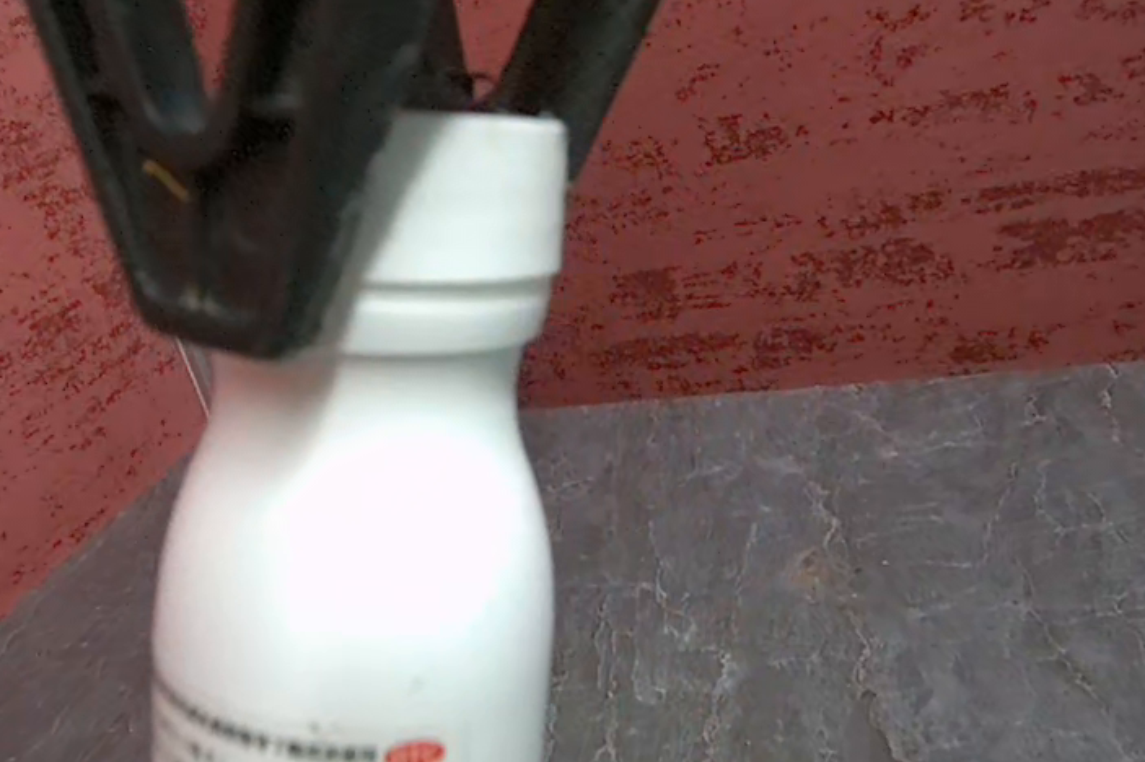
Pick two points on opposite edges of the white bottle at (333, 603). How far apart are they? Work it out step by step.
True span ≈ 3.2 cm
Opposite edges: (157, 599), (553, 610)
Apparent span = √((553 − 157)² + (610 − 599)²) = 396 px
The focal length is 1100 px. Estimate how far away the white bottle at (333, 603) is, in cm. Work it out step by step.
Distance = focal length × true span ÷ apparent span = 1100 × 3.2 ÷ 396 = 8.9 cm
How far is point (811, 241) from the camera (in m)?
0.587
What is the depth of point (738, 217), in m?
0.601
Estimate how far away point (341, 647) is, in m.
0.081
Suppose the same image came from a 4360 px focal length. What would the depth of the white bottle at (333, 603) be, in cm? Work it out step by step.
Distance = focal length × true span ÷ apparent span = 4360 × 3.2 ÷ 396 = 35.2 cm
